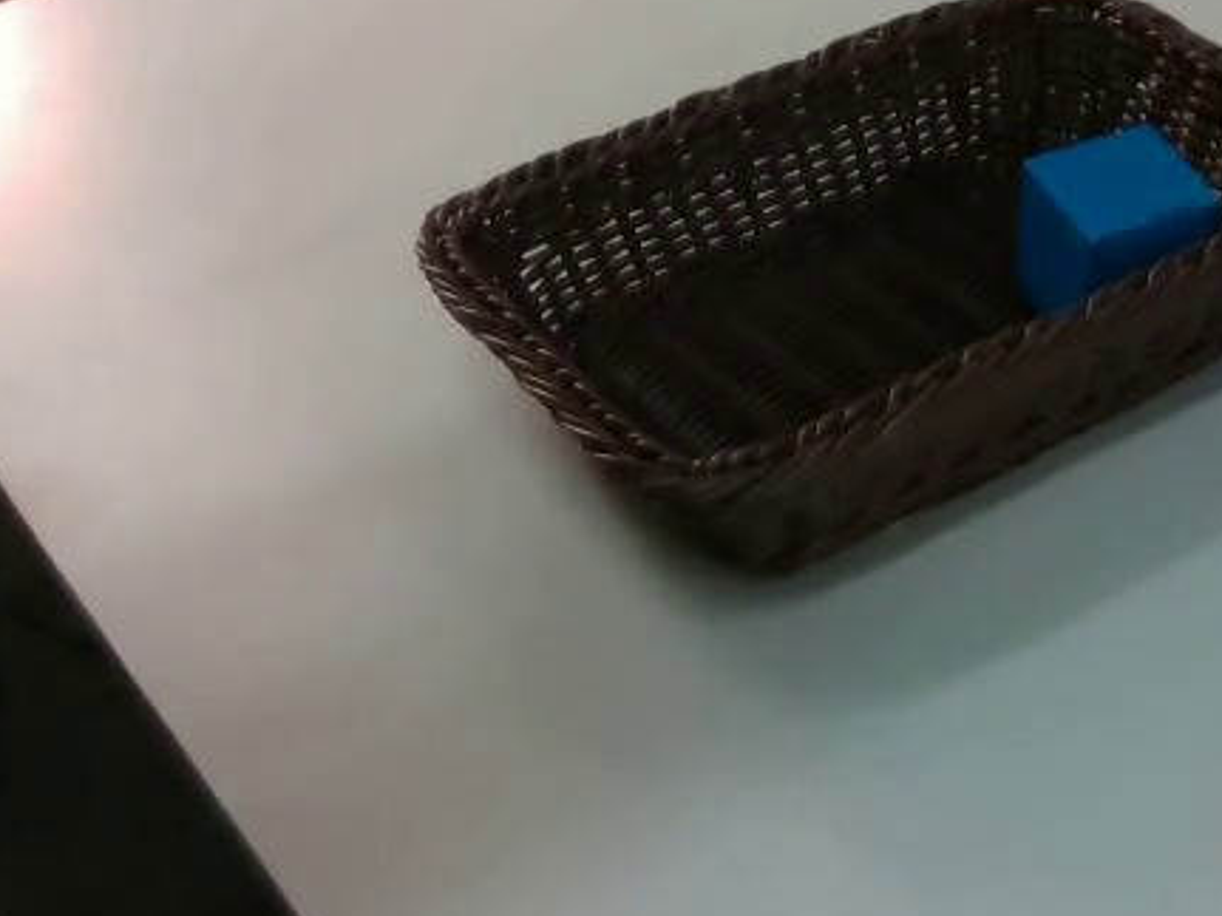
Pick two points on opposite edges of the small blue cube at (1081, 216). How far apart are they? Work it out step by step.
Physical size ~ 6.3 cm
Edge pixels: (1018, 248), (1185, 164)
Size in pixels = sqrt((1185 - 1018)**2 + (248 - 164)**2) = 187 px
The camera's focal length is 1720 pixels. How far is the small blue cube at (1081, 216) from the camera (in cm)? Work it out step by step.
Distance from the camera = focal length * physical size / size in pixels = 1720 * 6.3 / 187 = 57.9 cm
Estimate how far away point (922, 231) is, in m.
0.67
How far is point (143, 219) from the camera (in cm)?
70.1
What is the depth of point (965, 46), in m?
0.67
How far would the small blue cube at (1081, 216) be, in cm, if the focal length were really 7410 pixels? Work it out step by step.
Distance from the camera = focal length * physical size / size in pixels = 7410 * 6.3 / 187 = 249.6 cm
